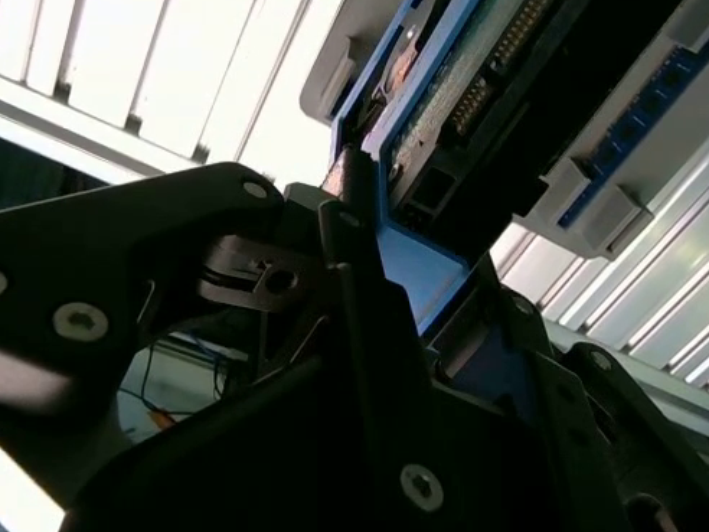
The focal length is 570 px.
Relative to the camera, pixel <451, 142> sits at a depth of 12.9 centimeters.
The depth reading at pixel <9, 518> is 7.1 centimeters.
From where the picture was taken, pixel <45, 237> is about 8.1 centimeters away.
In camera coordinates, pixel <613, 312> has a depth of 38.3 centimeters.
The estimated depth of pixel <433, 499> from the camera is 6.7 centimeters.
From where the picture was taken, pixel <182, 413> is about 139.8 centimeters away.
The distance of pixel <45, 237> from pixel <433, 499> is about 6.3 centimeters.
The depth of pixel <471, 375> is 12.2 centimeters.
